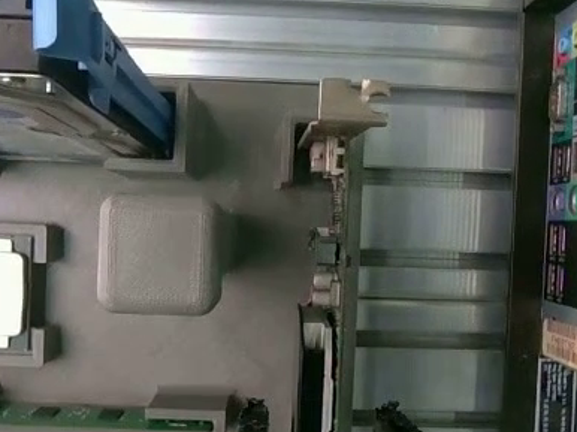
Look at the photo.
Question: In this image, which is closer: the point at (x=196, y=11) or the point at (x=5, y=2)?
1) the point at (x=196, y=11)
2) the point at (x=5, y=2)
Answer: 2

Question: What's the camera's distance to the point at (x=133, y=304)?
1) 70 mm
2) 282 mm
3) 140 mm
Answer: 3

Question: From this vantage point, how far off is the point at (x=407, y=36)?
1) 291 mm
2) 594 mm
Answer: 1

Question: What's the distance to the point at (x=453, y=245) from the camera position?
1) 146 mm
2) 289 mm
3) 574 mm
4) 73 mm
Answer: 2

Question: depth from camera for the point at (x=18, y=175)
1) 123 mm
2) 185 mm
3) 278 mm
Answer: 3

Question: How far away from the viewer does the point at (x=227, y=123) sit?
1) 549 mm
2) 283 mm
3) 1066 mm
Answer: 2

